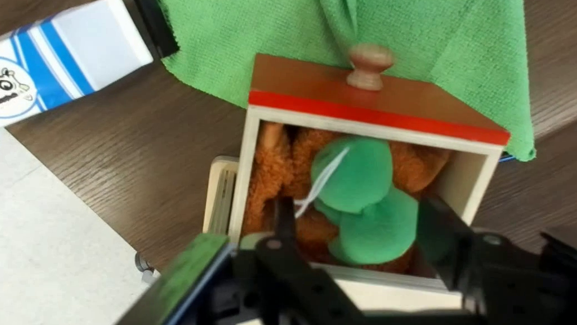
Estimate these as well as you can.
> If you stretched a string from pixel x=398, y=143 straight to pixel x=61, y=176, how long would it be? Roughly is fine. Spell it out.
twenty-three centimetres
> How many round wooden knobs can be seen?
Just one
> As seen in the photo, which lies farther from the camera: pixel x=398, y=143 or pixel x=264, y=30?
pixel x=264, y=30
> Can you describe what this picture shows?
A view from above, past dark gripper parts, of an open drawer with a red-edged front holding brown and green plush items, with a green cloth and a blue and white carton nearby on a dark wood surface.
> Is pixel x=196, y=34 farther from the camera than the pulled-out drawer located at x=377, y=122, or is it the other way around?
pixel x=196, y=34
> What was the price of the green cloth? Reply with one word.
Unknown
